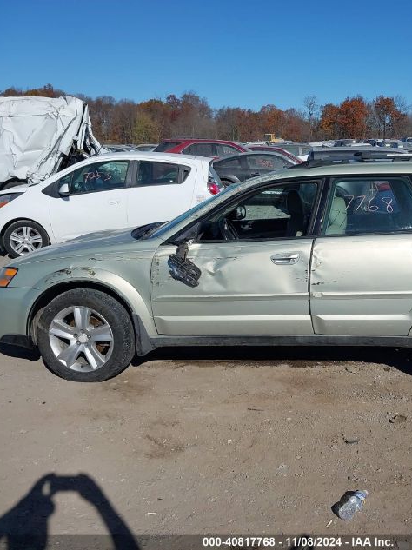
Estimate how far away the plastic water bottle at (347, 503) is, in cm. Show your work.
Edge pixels: (366, 490), (338, 518)
Physical span: about 20.5 cm
Span in pixels = sqrt((366 - 338)^2 + (518 - 490)^2) = 40 px
Focal length: about 640 px
Depth = focal length * physical span / span in pixels = 640 * 20.5 / 40 = 328.0 cm
